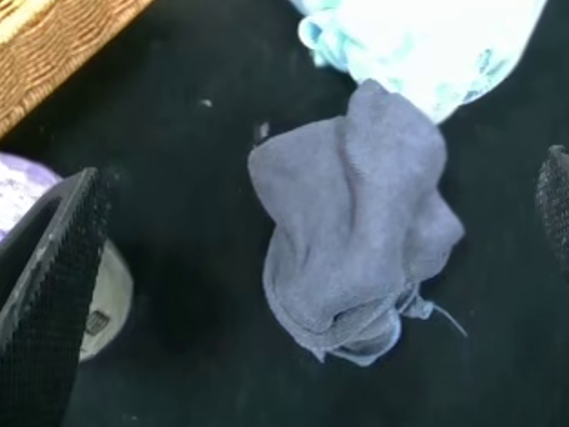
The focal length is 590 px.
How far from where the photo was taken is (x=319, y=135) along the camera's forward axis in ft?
0.936

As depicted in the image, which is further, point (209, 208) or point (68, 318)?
point (209, 208)

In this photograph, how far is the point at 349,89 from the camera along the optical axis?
1.112 feet

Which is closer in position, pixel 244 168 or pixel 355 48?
pixel 355 48

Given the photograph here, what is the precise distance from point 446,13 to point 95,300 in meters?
0.207

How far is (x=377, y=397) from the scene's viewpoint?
291 mm

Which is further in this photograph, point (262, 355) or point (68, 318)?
point (262, 355)

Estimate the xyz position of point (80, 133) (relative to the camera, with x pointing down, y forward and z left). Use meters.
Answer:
(-0.043, 0.310, 0.108)

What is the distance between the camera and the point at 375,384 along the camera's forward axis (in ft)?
0.959

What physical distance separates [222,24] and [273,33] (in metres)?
0.030

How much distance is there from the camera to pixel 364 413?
288 mm

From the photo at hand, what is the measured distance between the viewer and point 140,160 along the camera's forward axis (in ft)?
1.016

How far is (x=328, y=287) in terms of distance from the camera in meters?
0.251

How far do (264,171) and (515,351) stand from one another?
161mm

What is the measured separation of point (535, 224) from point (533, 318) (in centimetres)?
5.3

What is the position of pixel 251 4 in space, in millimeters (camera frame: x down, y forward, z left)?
(-125, 347, 20)

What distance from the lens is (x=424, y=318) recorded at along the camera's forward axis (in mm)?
305

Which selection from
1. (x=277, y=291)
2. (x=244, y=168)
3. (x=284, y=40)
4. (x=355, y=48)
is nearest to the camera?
(x=277, y=291)

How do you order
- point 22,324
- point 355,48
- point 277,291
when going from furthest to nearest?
point 355,48, point 277,291, point 22,324

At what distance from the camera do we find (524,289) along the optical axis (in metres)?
0.317

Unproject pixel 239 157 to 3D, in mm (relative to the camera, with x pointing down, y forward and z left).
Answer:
(-31, 317, 25)

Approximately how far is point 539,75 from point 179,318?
0.260 meters

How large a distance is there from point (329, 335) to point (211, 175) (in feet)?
0.346
